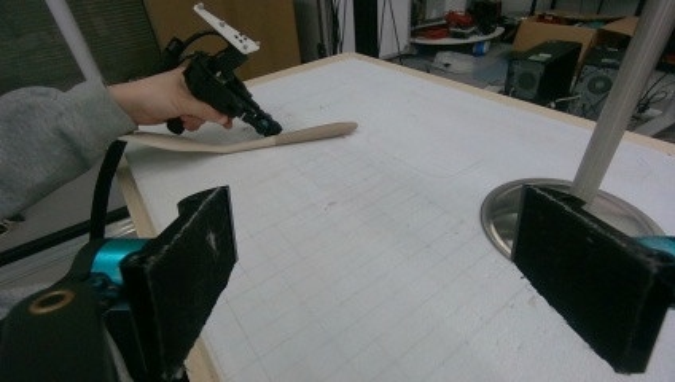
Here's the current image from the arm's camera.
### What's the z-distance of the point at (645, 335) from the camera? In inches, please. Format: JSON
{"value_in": 2.5}

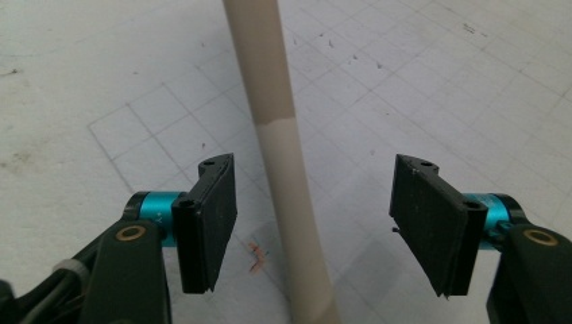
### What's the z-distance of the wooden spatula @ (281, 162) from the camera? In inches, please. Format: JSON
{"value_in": 5.1}

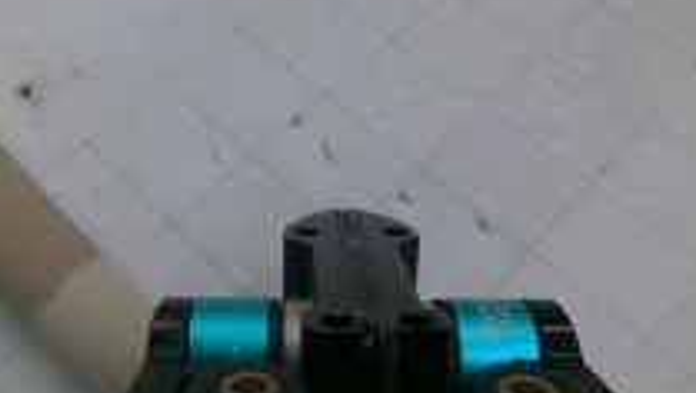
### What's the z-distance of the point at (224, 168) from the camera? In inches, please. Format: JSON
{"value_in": 5.2}

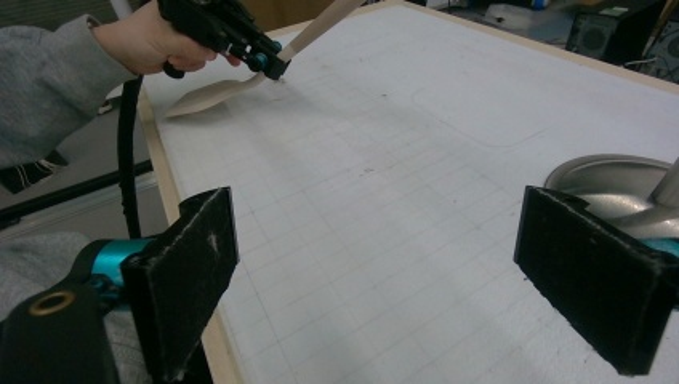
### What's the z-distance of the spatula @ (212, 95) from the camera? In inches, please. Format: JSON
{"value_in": 16.9}

